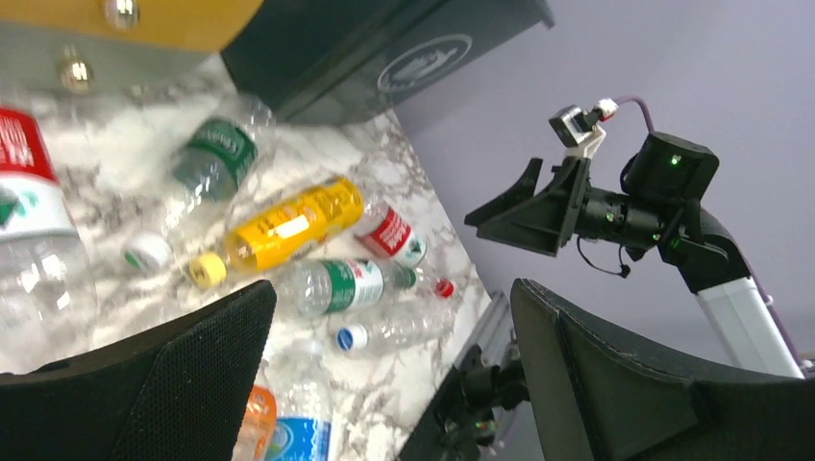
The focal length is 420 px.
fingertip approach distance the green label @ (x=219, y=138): 0.246 meters
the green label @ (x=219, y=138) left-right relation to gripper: left
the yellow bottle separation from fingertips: 0.308 meters
